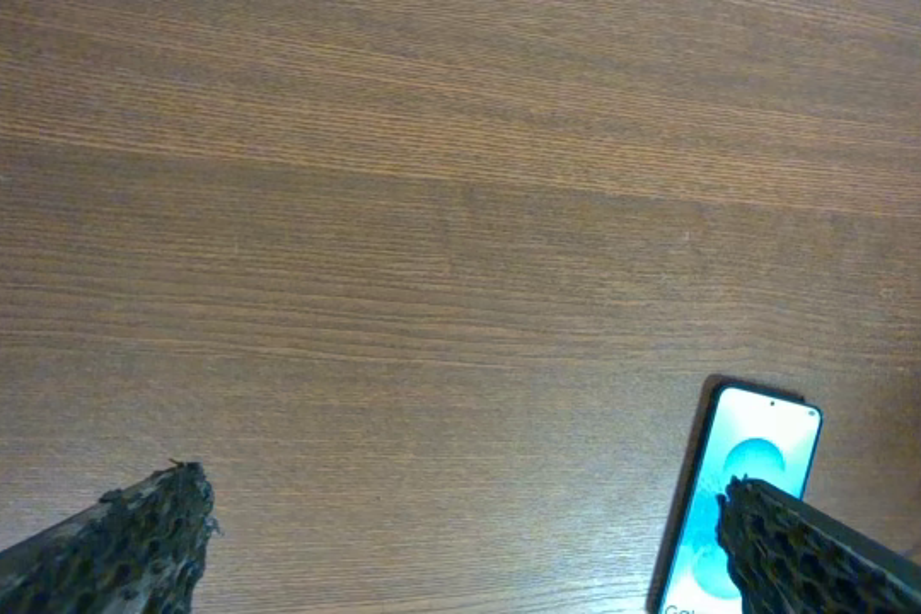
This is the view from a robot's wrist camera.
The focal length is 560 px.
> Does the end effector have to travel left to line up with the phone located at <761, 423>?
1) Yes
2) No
2
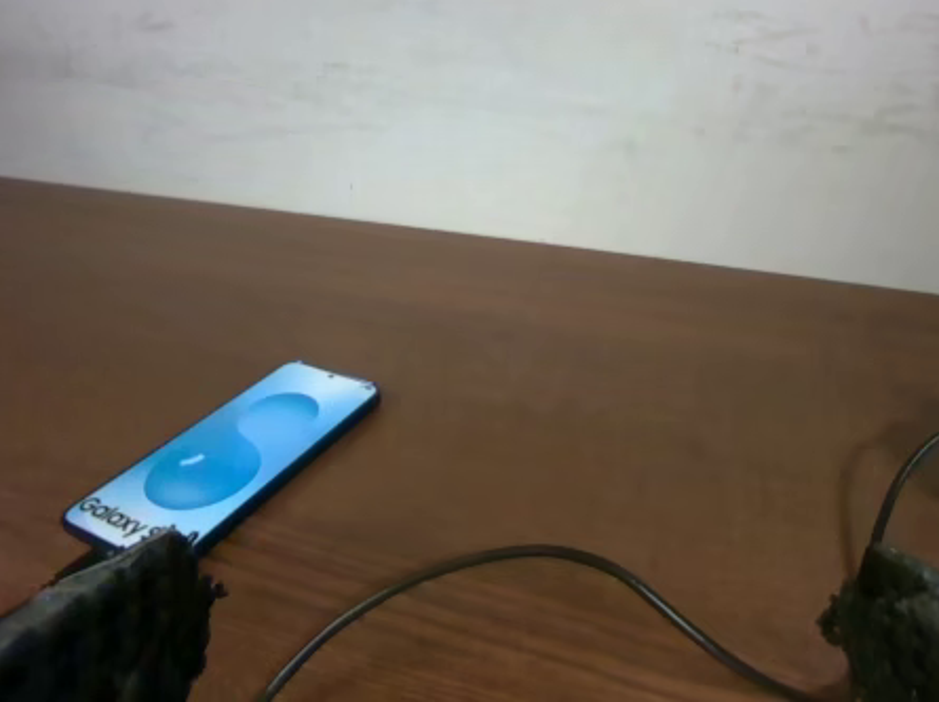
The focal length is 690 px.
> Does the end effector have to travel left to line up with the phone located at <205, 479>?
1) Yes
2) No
1
